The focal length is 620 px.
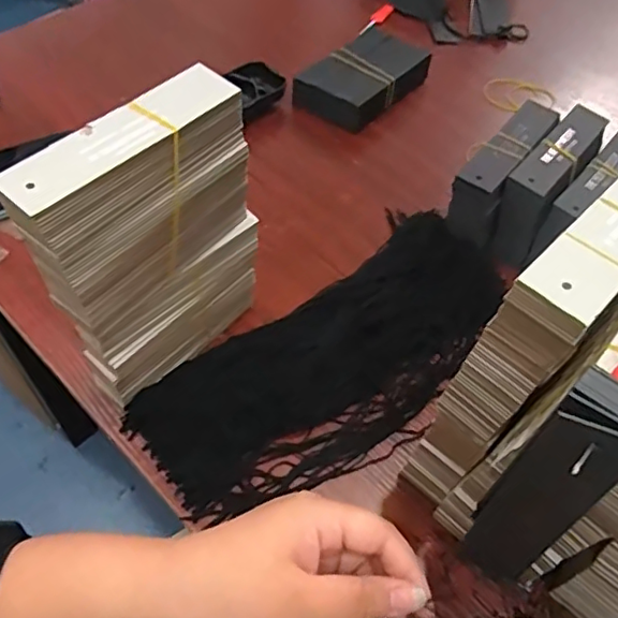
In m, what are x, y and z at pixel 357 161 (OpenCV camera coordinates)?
(0.047, -0.142, 0.600)

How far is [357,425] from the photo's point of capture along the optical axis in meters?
0.434

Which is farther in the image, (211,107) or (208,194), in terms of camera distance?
(208,194)

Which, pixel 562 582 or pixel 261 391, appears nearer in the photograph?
pixel 562 582

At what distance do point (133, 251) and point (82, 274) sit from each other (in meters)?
0.032

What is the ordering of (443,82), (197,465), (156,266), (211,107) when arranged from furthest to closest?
1. (443,82)
2. (197,465)
3. (156,266)
4. (211,107)

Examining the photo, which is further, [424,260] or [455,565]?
[424,260]

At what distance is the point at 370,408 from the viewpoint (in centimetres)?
44.4

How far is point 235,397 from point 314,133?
0.986 feet

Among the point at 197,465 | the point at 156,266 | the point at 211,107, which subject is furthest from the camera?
the point at 197,465

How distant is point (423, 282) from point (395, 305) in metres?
0.031

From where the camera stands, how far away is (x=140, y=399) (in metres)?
0.424

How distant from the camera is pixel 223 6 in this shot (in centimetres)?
75.8

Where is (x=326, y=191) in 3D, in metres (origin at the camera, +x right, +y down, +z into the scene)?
(0.016, -0.107, 0.567)

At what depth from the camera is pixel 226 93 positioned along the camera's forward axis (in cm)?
31.7

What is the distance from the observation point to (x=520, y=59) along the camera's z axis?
0.709 m

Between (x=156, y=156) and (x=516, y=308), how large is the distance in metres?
0.183

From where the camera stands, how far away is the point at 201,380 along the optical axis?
43.3 centimetres

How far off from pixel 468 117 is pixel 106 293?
459 millimetres

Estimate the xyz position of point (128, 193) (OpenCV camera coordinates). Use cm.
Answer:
(-8.8, -5.6, 30.2)

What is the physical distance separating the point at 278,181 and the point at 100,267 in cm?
27.4

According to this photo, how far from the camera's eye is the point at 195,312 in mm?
420

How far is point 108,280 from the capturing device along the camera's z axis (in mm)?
325
